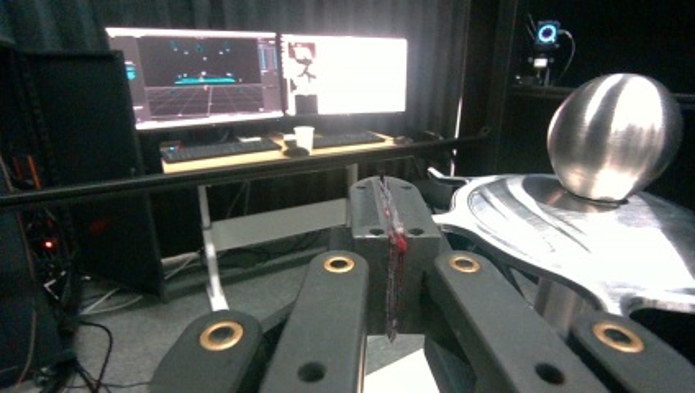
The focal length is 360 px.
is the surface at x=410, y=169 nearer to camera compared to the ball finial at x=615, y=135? no
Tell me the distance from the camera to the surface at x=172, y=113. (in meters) approximately 1.39 metres
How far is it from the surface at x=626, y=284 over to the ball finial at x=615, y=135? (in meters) approximately 0.04 metres
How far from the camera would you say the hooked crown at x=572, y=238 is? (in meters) approximately 0.09 metres
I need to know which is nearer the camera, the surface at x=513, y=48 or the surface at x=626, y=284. the surface at x=626, y=284
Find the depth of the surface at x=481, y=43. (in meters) approximately 1.40 metres
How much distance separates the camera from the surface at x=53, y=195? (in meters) approximately 0.84 metres
